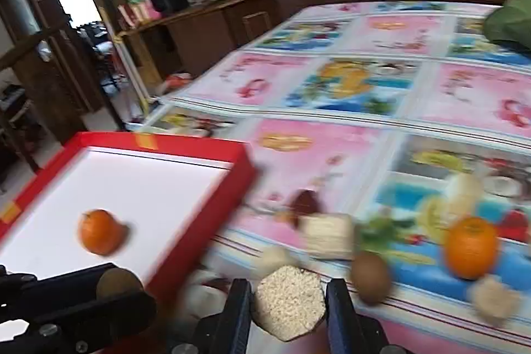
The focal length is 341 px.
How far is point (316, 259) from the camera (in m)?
0.19
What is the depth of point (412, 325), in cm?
14.7
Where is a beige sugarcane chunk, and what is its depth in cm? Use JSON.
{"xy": [287, 301], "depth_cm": 11.3}
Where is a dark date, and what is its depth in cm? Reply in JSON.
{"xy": [305, 202], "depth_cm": 20.8}
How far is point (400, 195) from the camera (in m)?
0.21
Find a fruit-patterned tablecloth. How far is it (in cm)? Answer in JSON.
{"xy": [482, 100], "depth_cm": 25.9}
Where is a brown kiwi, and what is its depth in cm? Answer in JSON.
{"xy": [370, 275], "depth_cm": 15.3}
